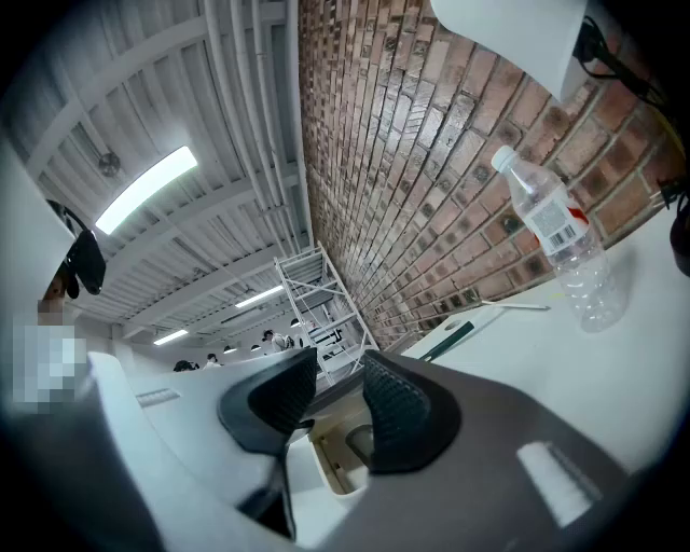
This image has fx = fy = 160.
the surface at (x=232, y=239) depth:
2.28 meters.
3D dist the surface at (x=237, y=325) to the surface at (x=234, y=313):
0.34 meters.
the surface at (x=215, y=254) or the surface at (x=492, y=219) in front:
The surface at (x=492, y=219).
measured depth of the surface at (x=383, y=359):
0.09 meters.
